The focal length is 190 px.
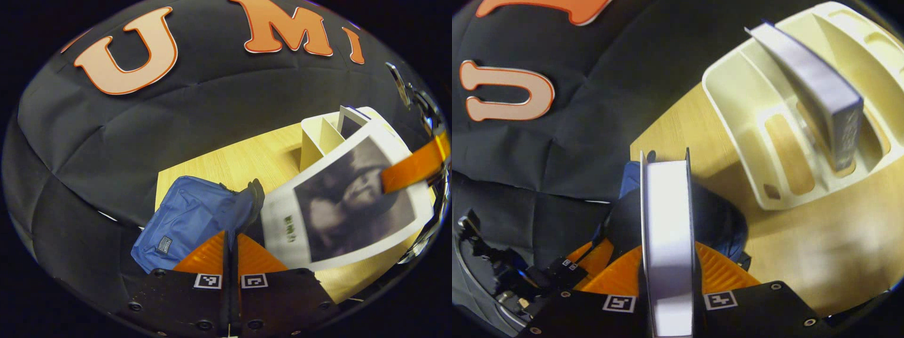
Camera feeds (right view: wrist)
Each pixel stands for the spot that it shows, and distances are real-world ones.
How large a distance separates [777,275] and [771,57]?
0.453 metres

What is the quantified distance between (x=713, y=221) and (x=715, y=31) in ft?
1.627

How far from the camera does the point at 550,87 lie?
13.94 inches

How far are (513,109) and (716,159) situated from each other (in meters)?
0.603

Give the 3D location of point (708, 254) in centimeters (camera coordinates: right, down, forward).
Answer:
(2.2, 6.9, 12.1)

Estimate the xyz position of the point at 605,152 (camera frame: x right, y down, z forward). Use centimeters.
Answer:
(-30.5, -8.1, 76.0)

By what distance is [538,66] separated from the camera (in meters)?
0.279

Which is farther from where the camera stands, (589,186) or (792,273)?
(589,186)

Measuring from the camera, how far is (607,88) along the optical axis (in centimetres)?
44.3

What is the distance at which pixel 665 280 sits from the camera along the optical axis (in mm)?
114

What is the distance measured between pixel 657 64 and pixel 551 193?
0.699 metres

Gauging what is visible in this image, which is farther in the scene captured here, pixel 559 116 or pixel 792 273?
pixel 559 116

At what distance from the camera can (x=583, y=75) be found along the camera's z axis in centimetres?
36.9

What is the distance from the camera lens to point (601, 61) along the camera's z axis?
13.62 inches

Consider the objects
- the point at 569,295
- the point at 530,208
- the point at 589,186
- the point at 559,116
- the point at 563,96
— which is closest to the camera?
the point at 569,295

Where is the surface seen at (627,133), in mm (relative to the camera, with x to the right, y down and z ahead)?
(-196, -159, 723)

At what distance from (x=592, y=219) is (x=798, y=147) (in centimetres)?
85.1

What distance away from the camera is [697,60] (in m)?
0.432

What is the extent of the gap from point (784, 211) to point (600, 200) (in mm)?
792

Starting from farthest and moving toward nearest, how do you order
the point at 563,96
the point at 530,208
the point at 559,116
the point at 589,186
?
the point at 589,186, the point at 530,208, the point at 559,116, the point at 563,96

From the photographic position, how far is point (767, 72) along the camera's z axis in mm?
256

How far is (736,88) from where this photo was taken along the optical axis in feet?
0.954
